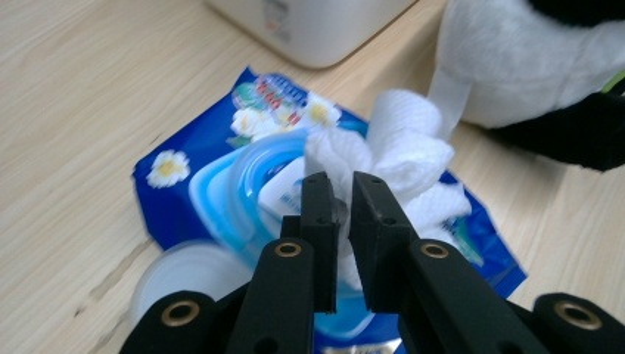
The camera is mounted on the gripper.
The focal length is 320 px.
Q1. Which is nearer to us in this shot, the point at column 53, row 98 or the white wipe at column 404, row 143?
A1. From the camera's viewpoint, the closer of the point at column 53, row 98 and the white wipe at column 404, row 143 is the white wipe at column 404, row 143.

Q2. What is the depth value of the point at column 162, row 173 in centimetres?
A2. By my estimate, the point at column 162, row 173 is 16.5 cm from the camera.

Q3. Which of the point at column 112, row 182 or the point at column 381, row 53 is the shorter distance from the camera?
A3. Of the point at column 112, row 182 and the point at column 381, row 53, the camera is closer to the point at column 112, row 182.

Q4. If I'm looking through this camera, how far away is the point at column 506, row 247 in centimetres?
A4. The point at column 506, row 247 has a depth from the camera of 16.1 cm.

